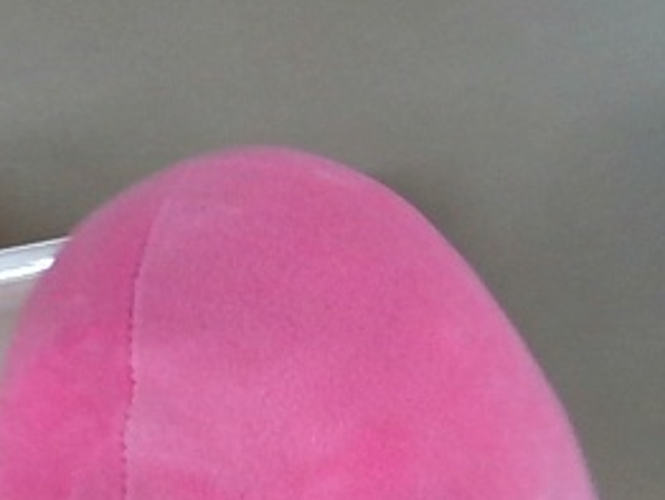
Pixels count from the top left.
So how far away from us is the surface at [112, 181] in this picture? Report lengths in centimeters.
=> 51.2 centimeters
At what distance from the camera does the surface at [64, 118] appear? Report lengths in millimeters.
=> 510 millimeters
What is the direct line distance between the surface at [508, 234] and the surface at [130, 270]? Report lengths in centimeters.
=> 32.8 centimeters
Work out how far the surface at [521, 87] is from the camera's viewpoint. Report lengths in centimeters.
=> 47.9 centimeters
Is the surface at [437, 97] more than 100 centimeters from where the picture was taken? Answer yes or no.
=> no
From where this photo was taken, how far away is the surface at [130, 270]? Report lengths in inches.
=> 7.4 inches
